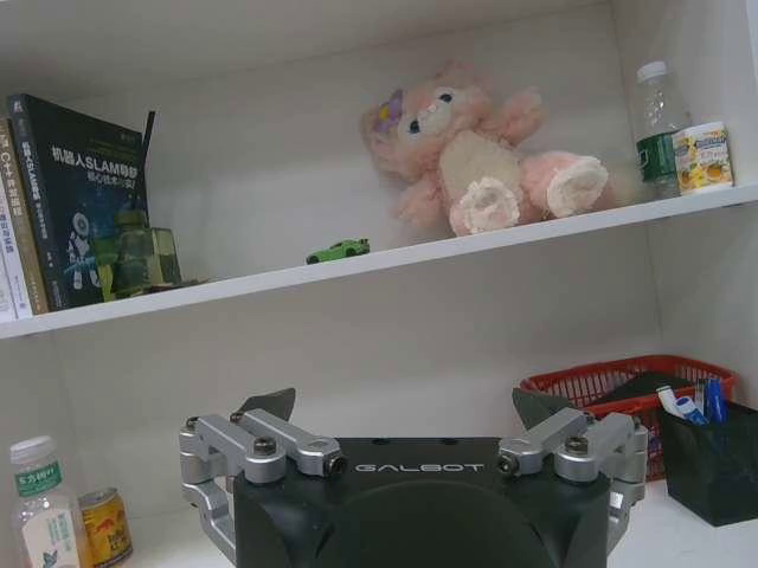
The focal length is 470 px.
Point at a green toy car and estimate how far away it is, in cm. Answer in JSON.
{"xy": [340, 249], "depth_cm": 57.4}
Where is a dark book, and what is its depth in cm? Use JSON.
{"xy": [83, 201], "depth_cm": 60.1}
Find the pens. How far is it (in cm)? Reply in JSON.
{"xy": [715, 402], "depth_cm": 52.9}
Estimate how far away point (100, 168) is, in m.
0.64
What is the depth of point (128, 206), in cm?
68.4
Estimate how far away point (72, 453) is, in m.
0.73
